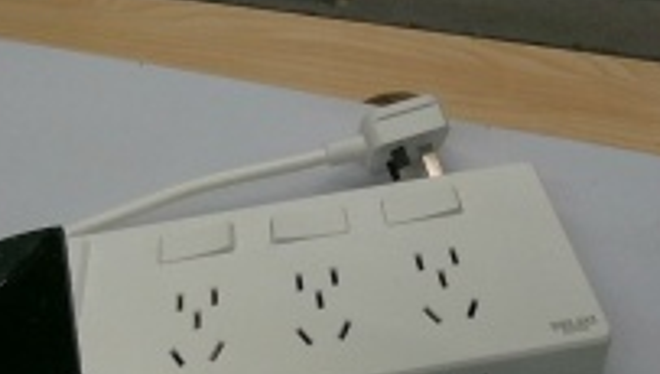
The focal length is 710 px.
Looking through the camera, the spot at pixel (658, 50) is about 1374 mm away.
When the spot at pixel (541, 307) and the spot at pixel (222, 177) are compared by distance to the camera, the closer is the spot at pixel (541, 307).
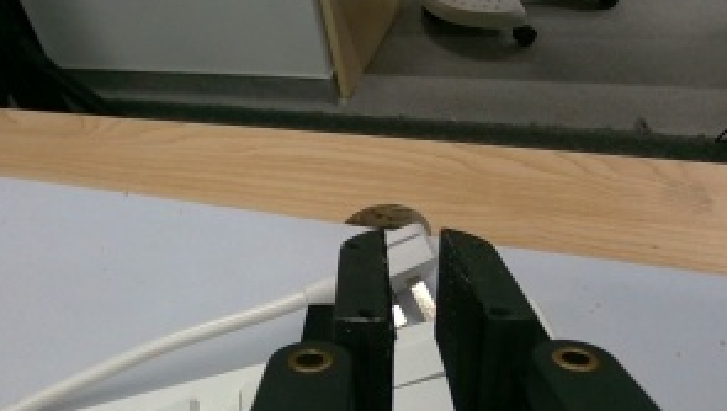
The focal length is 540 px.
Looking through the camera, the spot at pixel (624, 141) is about 1244 mm away.
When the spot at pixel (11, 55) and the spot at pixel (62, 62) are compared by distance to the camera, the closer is the spot at pixel (11, 55).
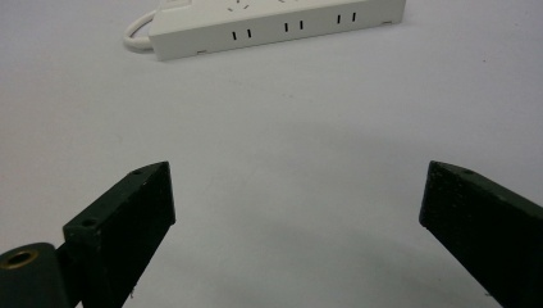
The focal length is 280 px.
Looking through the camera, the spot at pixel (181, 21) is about 233 mm away.
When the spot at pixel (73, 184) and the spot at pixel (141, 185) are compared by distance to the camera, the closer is the spot at pixel (141, 185).
